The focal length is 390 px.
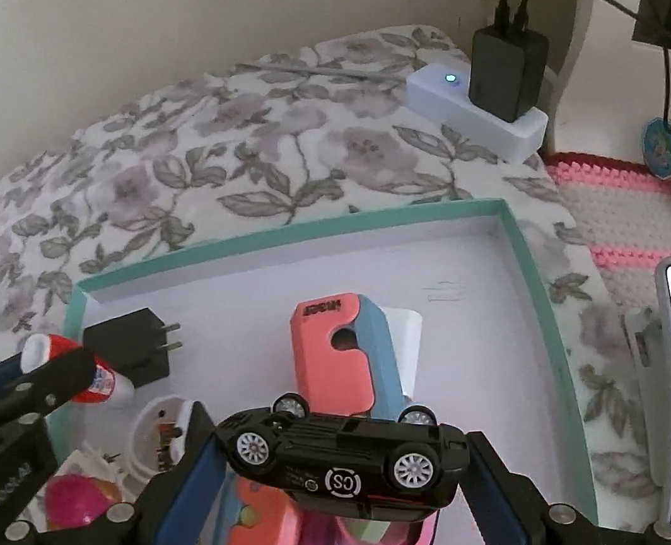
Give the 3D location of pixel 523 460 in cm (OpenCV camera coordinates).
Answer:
(9.4, 9.0, 16.0)

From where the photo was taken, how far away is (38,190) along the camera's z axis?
38.5 centimetres

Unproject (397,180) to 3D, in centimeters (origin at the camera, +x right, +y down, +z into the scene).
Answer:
(4.4, -6.7, 27.1)

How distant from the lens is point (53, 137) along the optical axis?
465mm

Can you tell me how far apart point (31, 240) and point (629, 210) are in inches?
22.47

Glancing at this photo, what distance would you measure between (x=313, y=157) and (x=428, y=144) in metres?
0.09

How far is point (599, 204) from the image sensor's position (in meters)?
0.25

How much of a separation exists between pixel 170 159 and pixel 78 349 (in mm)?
225

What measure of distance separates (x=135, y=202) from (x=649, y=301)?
41.6cm

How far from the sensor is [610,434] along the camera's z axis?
0.16 metres

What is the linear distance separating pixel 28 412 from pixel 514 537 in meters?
0.14

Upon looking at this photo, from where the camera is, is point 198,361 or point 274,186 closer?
point 198,361

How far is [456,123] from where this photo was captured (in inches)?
11.27

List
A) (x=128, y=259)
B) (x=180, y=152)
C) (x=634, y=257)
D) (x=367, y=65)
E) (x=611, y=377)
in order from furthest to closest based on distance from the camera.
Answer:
(x=367, y=65) > (x=180, y=152) > (x=128, y=259) > (x=634, y=257) > (x=611, y=377)

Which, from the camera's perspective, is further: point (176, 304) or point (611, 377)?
point (176, 304)

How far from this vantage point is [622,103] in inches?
9.15

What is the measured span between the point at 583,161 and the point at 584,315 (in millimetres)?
149

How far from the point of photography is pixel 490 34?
0.676 feet

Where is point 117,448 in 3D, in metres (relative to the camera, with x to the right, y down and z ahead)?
(-0.137, 0.104, 0.195)

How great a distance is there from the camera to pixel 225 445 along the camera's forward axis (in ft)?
0.31

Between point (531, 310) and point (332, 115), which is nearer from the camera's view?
point (531, 310)

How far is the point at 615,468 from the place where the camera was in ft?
0.48

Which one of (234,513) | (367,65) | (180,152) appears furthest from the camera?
(367,65)
